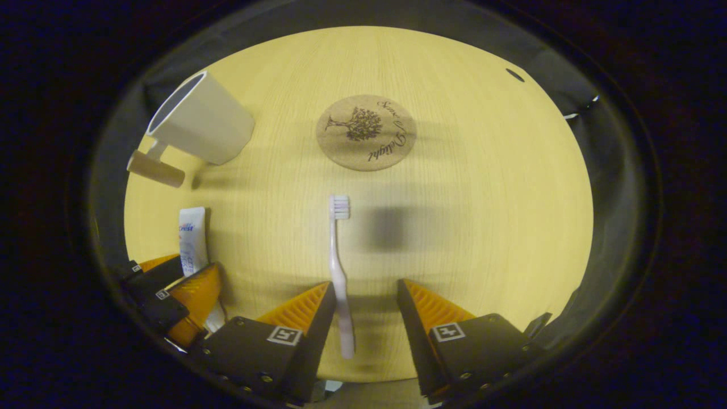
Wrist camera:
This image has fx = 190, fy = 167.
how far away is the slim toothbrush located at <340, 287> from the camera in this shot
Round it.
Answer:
Close to 15 centimetres.
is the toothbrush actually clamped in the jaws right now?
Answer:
No, the jaws in front are open and the brush looks to be just lying on the table.
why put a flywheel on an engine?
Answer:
It stores rotational energy and smooths out the uneven power pulses.
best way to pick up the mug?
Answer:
Grip it by the handle or close gently around the body, keeping it upright so it doesn't tip.
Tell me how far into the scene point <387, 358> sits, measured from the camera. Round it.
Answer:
Its depth is about 15 centimetres.
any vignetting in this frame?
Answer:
Yes, the corners and edges go black around a round fisheye view.
